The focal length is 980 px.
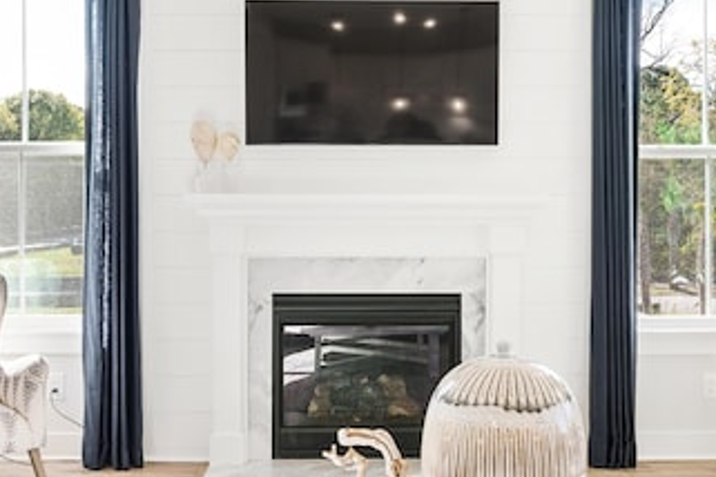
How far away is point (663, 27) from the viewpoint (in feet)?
16.2

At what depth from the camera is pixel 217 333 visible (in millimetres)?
4618

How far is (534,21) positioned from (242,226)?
1.71 metres

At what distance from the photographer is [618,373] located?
4.60 meters

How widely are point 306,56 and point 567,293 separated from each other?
1685mm

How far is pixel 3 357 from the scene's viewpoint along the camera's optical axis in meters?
4.72

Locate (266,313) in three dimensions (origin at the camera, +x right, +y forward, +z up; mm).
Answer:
(-434, 4686, -358)

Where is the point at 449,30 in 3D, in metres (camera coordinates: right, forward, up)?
(0.44, 4.78, 0.98)

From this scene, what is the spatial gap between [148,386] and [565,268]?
2096 mm

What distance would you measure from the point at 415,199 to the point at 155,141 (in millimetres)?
1293

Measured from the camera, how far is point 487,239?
4.61 meters

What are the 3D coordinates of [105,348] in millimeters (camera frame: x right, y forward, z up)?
(-1173, 4592, -517)

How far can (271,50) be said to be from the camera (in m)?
4.78

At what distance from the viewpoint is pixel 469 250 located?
463 cm

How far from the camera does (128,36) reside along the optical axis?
15.4 feet

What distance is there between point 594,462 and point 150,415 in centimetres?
216

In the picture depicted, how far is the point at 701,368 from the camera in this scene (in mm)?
4744

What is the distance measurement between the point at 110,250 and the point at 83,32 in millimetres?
1102
